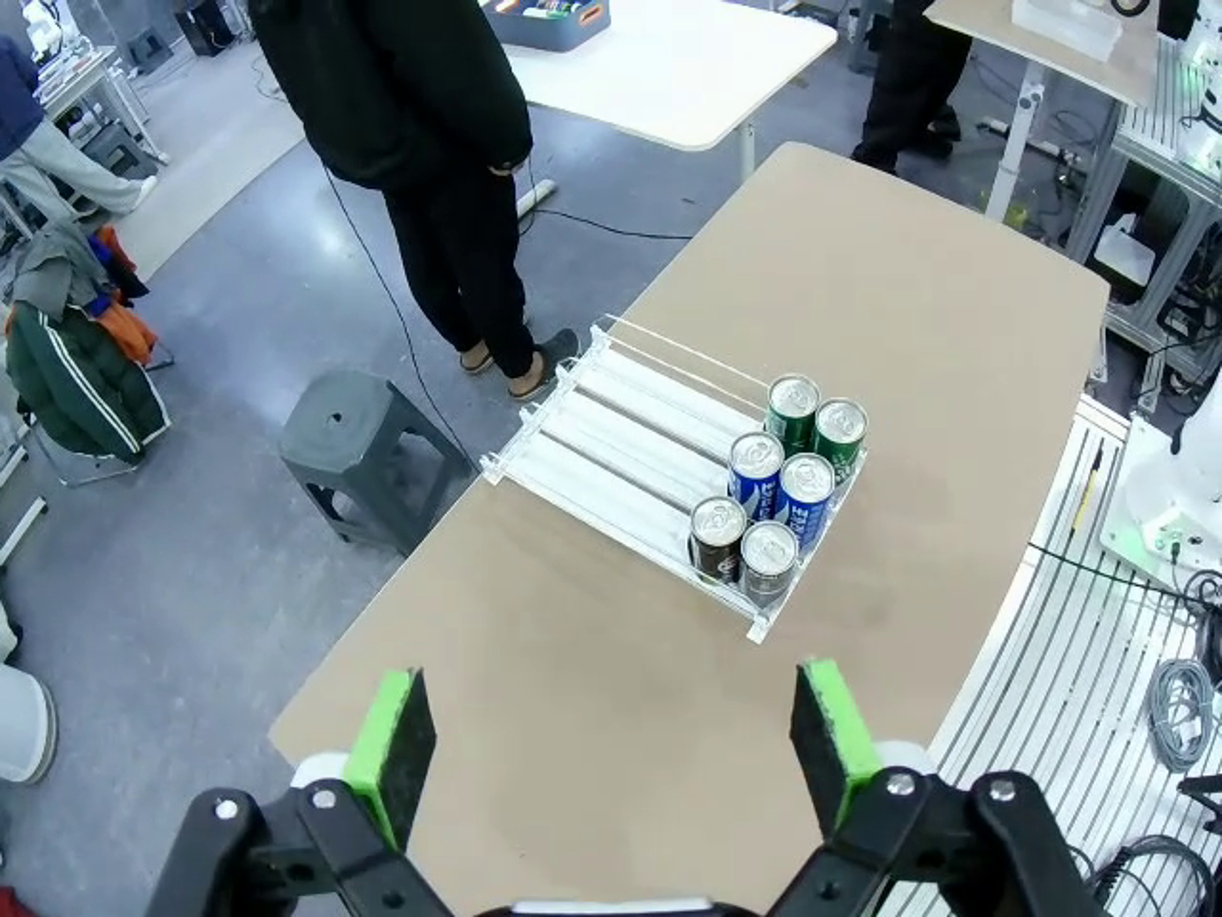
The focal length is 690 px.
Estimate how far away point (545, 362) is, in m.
2.02
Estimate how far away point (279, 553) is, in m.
1.83
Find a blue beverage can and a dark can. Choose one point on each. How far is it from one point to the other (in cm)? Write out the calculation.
Blue beverage can: at (757, 453), depth ≈ 63.1 cm
Dark can: at (718, 520), depth ≈ 62.3 cm
Offset across the image ≈ 7.2 cm
Depth offset = 63.1 - 62.3 = 0.8 cm
Total distance = √(offset across the image² + depth offset²) = √(7.2² + 0.8²) = 7.2 cm
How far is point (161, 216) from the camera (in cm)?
292.6
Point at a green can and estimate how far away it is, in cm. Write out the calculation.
Location: (791, 396)
Edge pixels: (768, 411), (813, 418)
Size in the image = √((813 - 768)² + (418 - 411)²) = 46 px
True size ≈ 4.5 cm
Distance from the camera = focal length × true size / size in the image = 690 × 4.5 / 46 = 67.5 cm
